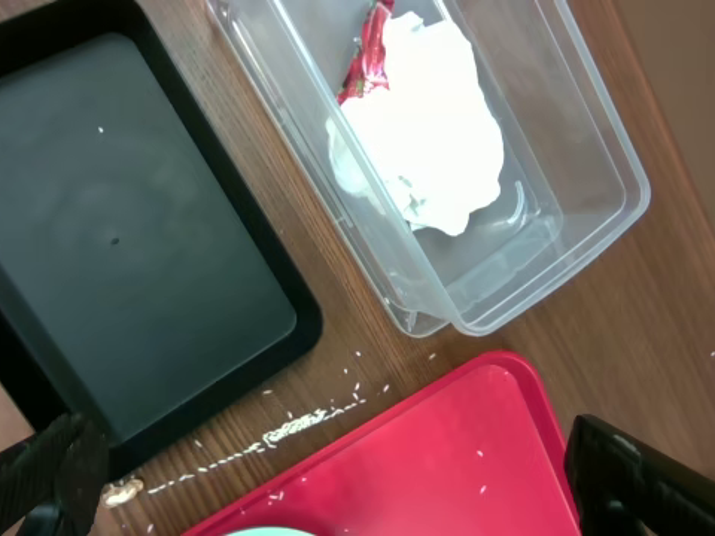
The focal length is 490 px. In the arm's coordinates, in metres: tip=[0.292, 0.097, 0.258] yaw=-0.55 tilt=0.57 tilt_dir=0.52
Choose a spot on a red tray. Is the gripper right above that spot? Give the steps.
Red tray: at (449, 468)
Spot straight below the gripper: (223, 328)
Offset right in the picture ≈ 0.187 m
Offset up in the picture ≈ -0.120 m
Picture right, in the arm's axes = (cos(yaw), sin(yaw)) = (cos(-0.55), sin(-0.55)) = (0.853, -0.523)
Picture up, in the arm's axes = (-sin(yaw), cos(yaw)) = (0.523, 0.853)
Move = offset right × picture right + offset up × picture up = 0.187 × (0.853, -0.523) + (-0.120) × (0.523, 0.853) = (0.097, -0.200) m
Goal = tip + move = (0.292, 0.097) + (0.097, -0.200) = (0.389, -0.103) m
Distance to move = √(0.097² + (-0.200)²) = 0.222 m
Lined up (within 0.02 m)? 0.222 ≥ 0.02, so no
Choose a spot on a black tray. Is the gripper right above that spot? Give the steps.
Black tray: at (52, 185)
Spot straight below the gripper: (223, 328)
Offset right in the picture ≈ -0.114 m
Offset up in the picture ≈ 0.096 m
Picture right, in the arm's axes = (cos(yaw), sin(yaw)) = (cos(-0.55), sin(-0.55)) = (0.853, -0.523)
Picture up, in the arm's axes = (-sin(yaw), cos(yaw)) = (0.523, 0.853)
Move = offset right × picture right + offset up × picture up = -0.114 × (0.853, -0.523) + 0.096 × (0.523, 0.853) = (-0.047, 0.142) m
Goal = tip + move = (0.292, 0.097) + (-0.047, 0.142) = (0.245, 0.239) m
Distance to move = √((-0.047)² + 0.142²) = 0.150 m
Lined up (within 0.02 m)? 0.150 ≥ 0.02, so no
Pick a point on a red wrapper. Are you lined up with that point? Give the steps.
Red wrapper: at (367, 76)
Spot straight below the gripper: (223, 328)
Offset right in the picture ≈ 0.099 m
Offset up in the picture ≈ 0.189 m
Picture right, in the arm's axes = (cos(yaw), sin(yaw)) = (cos(-0.55), sin(-0.55)) = (0.853, -0.523)
Picture up, in the arm's axes = (-sin(yaw), cos(yaw)) = (0.523, 0.853)
Move = offset right × picture right + offset up × picture up = 0.099 × (0.853, -0.523) + 0.189 × (0.523, 0.853) = (0.183, 0.109) m
Goal = tip + move = (0.292, 0.097) + (0.183, 0.109) = (0.475, 0.206) m
Distance to move = √(0.183² + 0.109²) = 0.213 m
Lined up (within 0.02 m)? 0.213 ≥ 0.02, so no
